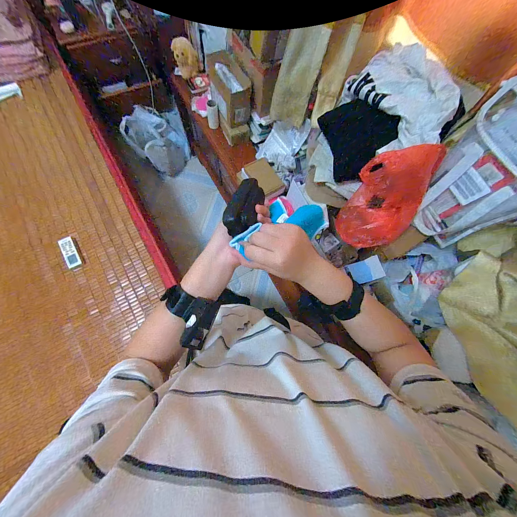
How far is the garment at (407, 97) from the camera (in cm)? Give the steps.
Opposite edges: (371, 58), (439, 142)
Physical span ≈ 27.1 cm
Apparent span = √((439 − 371)² + (142 − 58)²) = 108 px
Focal length ≈ 220 px
Distance from the camera = focal length × physical span / apparent span = 220 × 27.1 / 108 = 55.2 cm
